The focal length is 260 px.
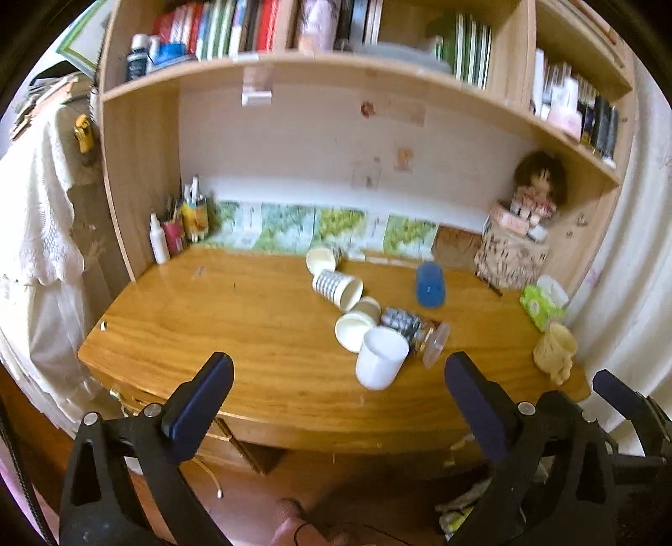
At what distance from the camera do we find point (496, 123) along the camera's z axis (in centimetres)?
49.3

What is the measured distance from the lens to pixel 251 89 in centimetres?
49.0

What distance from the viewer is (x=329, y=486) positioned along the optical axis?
746 millimetres

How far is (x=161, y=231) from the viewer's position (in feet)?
1.74

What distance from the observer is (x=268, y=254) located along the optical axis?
0.65 meters

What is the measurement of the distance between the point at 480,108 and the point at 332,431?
2.301 ft

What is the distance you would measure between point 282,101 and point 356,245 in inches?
17.61

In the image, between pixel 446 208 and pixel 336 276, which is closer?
pixel 336 276

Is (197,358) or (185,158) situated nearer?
(197,358)

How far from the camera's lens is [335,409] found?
0.34 meters

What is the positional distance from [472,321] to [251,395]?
47.6 centimetres

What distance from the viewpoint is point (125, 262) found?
0.46 metres

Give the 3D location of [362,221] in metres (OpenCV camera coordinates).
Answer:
(0.073, -0.165, 0.709)

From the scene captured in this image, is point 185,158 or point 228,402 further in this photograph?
point 185,158

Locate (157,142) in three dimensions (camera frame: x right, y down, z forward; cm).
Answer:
(-45.5, -35.3, 46.7)

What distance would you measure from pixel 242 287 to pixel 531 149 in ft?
2.87

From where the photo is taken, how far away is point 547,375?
0.39m

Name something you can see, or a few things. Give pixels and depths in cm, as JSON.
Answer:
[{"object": "plain white plastic cup", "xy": [381, 363], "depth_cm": 32.4}]
